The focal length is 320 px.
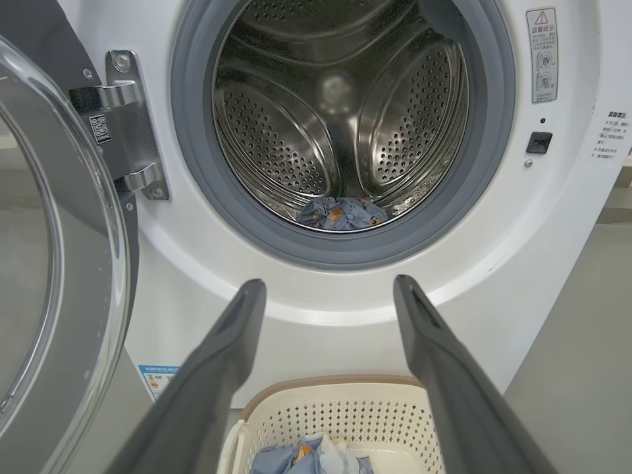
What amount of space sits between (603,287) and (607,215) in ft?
1.472

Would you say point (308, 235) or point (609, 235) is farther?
point (609, 235)

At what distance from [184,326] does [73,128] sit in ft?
1.057

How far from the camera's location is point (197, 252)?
1.288 ft

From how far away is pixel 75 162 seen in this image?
17.1 cm

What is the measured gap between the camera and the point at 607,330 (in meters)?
0.690

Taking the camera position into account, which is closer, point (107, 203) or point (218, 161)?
point (107, 203)

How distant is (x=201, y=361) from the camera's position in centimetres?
7.5

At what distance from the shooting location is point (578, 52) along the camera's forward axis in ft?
0.881

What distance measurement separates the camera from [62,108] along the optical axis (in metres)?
0.150

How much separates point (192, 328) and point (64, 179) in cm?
29.0

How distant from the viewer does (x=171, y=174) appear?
1.127 feet

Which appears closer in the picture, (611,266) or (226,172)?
(226,172)

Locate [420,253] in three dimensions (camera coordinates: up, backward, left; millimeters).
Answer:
(-20, -397, -129)

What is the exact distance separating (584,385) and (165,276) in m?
0.751

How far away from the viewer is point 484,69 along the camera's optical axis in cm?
28.5

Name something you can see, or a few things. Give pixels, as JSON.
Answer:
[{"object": "washing machine door", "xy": [18, 276]}]

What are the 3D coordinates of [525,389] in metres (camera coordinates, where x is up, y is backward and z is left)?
(-0.284, -0.576, -0.388)
